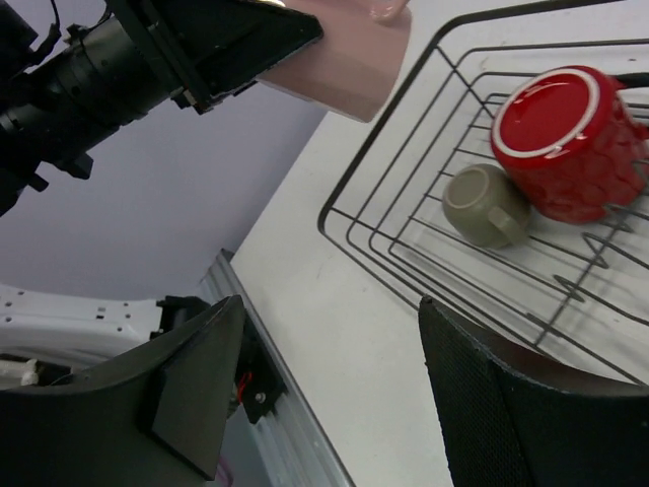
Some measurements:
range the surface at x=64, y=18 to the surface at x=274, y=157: 38 centimetres
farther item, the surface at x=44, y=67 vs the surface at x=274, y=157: the surface at x=274, y=157
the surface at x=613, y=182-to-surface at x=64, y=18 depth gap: 28 centimetres
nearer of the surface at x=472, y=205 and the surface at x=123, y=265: the surface at x=472, y=205
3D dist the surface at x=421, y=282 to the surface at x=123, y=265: 58 centimetres
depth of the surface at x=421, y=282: 42 centimetres
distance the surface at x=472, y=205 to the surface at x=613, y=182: 10 centimetres
